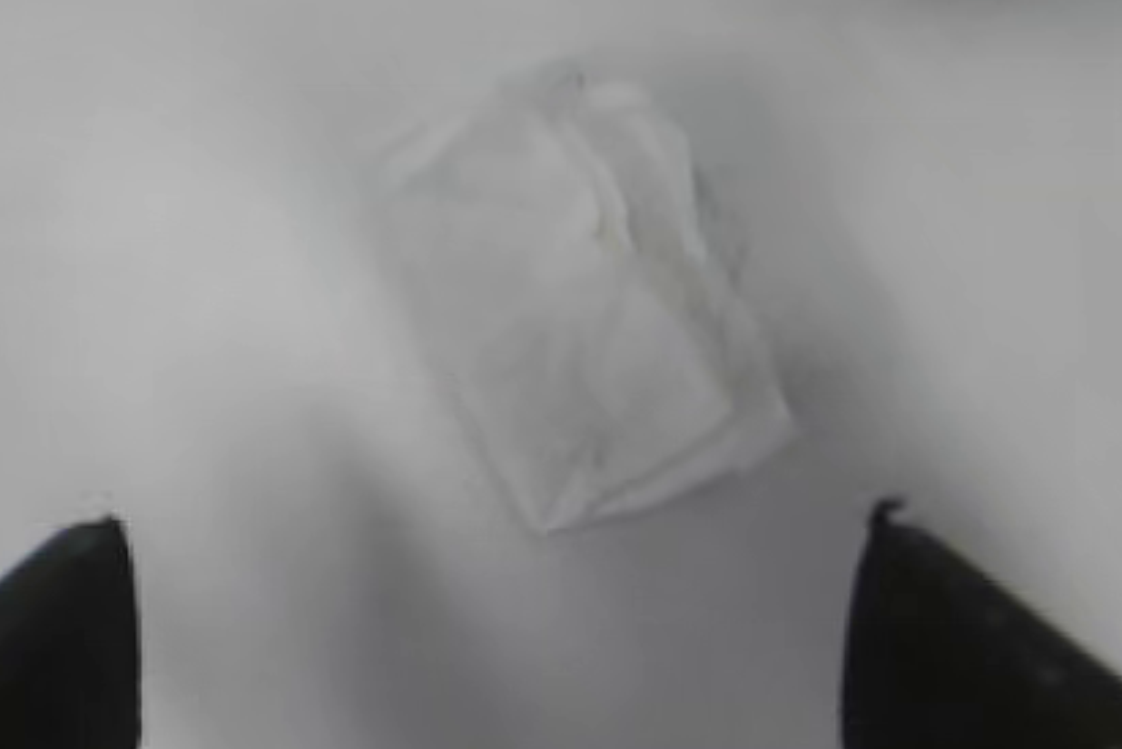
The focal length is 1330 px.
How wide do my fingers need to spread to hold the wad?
Around 52 mm, I'd say.
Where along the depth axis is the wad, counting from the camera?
195 mm or so.
